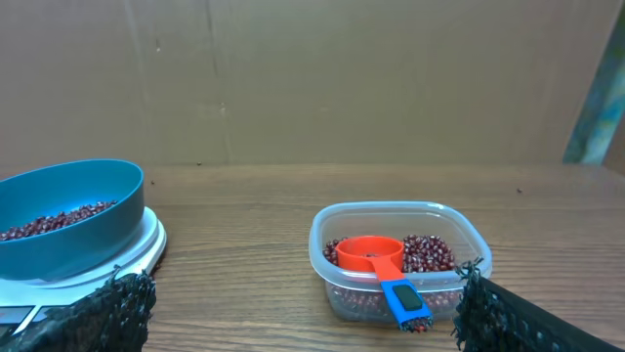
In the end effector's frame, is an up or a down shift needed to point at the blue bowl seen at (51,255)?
down
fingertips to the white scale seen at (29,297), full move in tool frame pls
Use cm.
left by 27.0 cm; down by 16.2 cm; forward by 15.2 cm
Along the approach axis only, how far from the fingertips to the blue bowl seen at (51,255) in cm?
14.5 cm
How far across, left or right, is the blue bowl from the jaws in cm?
left by 22.5 cm
